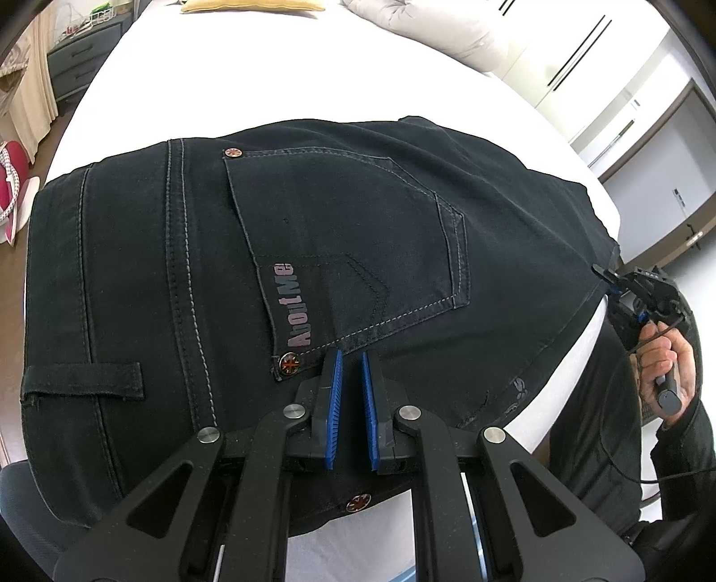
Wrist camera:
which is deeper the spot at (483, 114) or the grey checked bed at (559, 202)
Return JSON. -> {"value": null}
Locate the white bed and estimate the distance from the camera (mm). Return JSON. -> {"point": [268, 80], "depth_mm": 271}
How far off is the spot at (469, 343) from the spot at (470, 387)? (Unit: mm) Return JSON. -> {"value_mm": 28}
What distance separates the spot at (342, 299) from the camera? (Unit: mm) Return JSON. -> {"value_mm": 141}
